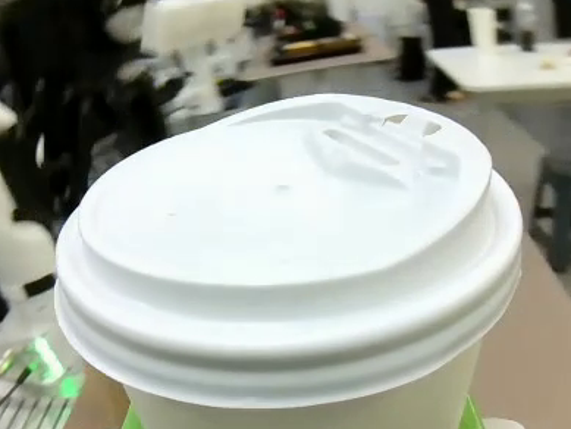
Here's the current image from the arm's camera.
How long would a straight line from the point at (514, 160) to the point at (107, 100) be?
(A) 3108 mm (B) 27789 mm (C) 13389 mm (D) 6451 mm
A
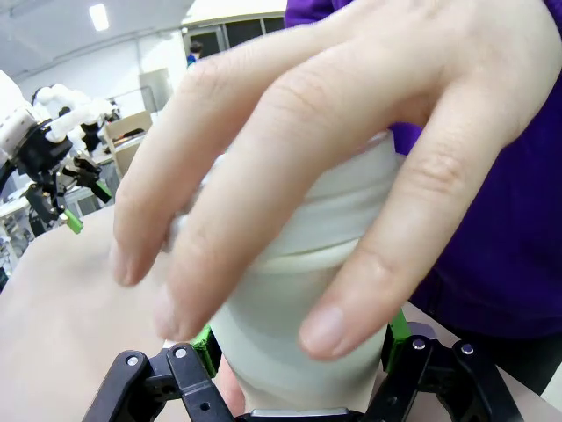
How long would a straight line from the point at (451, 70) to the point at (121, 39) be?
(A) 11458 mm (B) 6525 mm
B
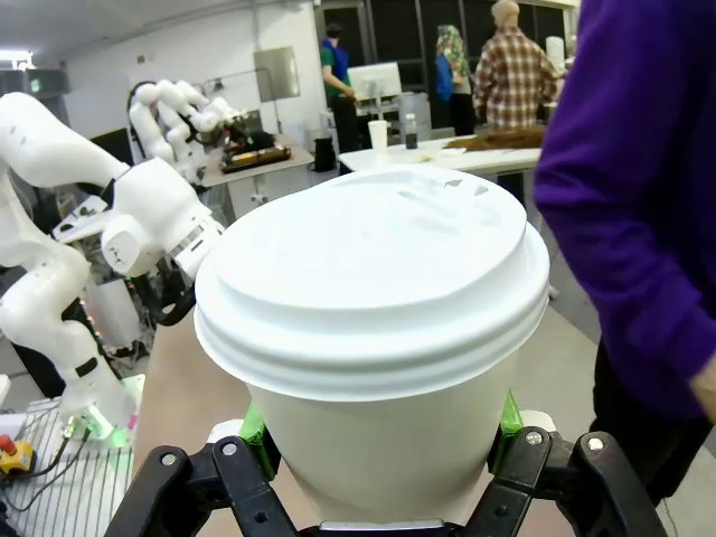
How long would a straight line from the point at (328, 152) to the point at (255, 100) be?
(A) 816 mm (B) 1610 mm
B
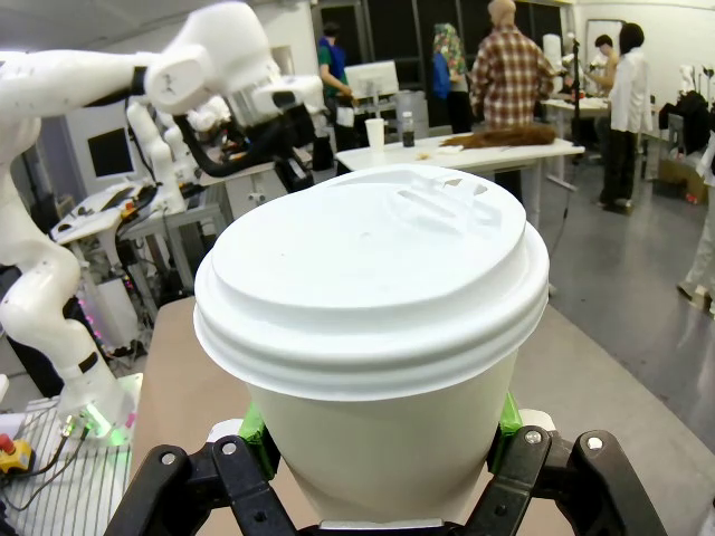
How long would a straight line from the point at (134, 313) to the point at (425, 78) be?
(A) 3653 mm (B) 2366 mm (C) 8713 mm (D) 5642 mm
D
